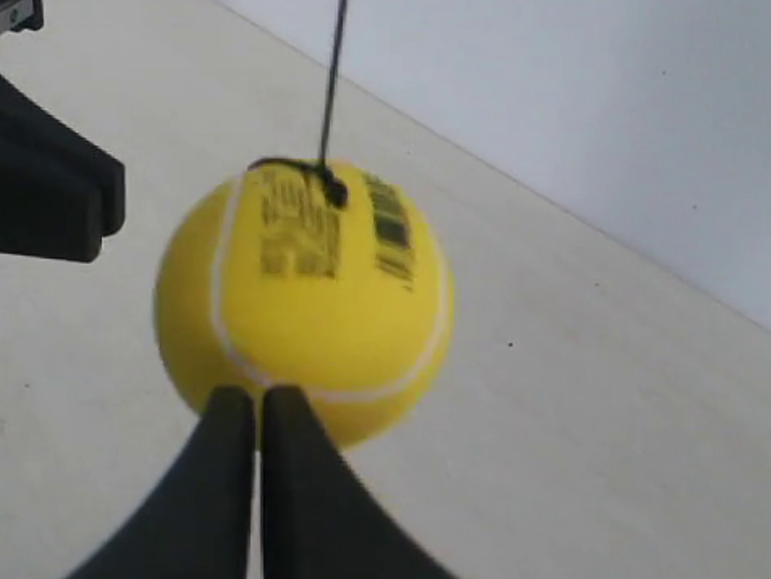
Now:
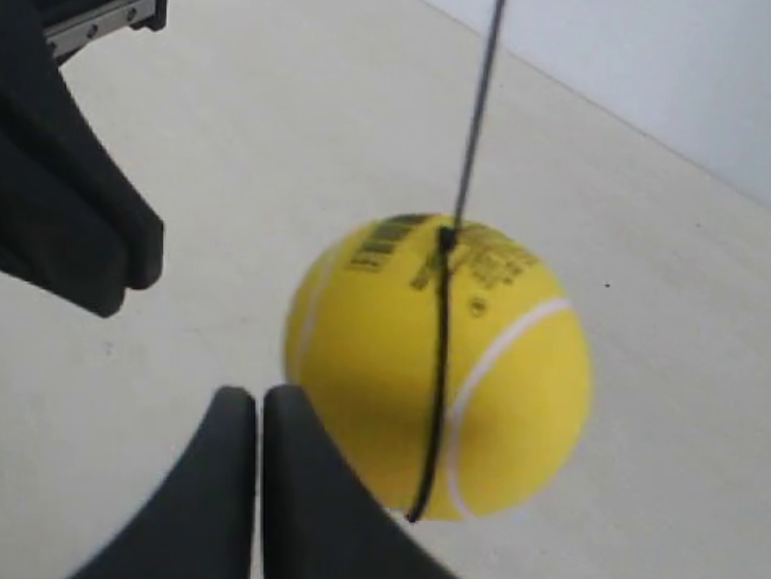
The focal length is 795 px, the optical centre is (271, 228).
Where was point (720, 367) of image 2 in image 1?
[618, 422]
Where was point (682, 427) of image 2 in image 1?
[584, 484]
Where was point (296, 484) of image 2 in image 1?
on the gripper
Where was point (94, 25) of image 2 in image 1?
moved
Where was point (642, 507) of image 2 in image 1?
[546, 567]
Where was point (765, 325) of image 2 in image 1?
[660, 380]
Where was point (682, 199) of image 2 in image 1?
[580, 259]
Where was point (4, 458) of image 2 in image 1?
out of view
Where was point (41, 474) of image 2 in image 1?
out of view
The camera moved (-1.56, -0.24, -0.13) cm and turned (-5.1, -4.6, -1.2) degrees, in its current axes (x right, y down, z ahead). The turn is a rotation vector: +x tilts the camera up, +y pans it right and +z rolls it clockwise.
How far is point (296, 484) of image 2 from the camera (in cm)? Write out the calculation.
Same point in image 1: it moves with the camera, so can't triangulate
Estimated depth ~ 8.7 cm
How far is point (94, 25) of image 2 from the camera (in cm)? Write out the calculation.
Same point in image 1: it moved, so can't triangulate
Estimated depth ~ 20.9 cm
